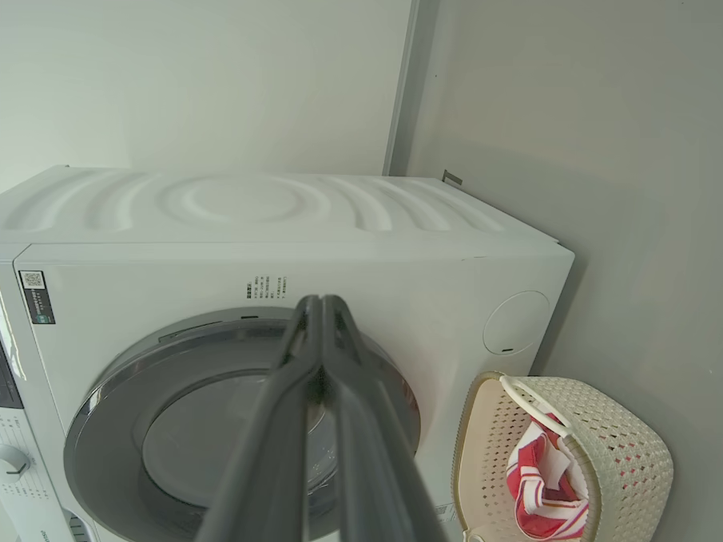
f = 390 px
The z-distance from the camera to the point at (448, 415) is 22 in.
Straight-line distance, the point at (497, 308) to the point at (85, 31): 35 in.
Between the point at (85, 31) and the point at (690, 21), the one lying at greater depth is the point at (85, 31).
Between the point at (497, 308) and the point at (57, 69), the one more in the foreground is the point at (497, 308).
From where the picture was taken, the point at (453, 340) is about 20 in away.
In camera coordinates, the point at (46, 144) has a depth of 30 in.
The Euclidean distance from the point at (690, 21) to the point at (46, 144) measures 42 in.
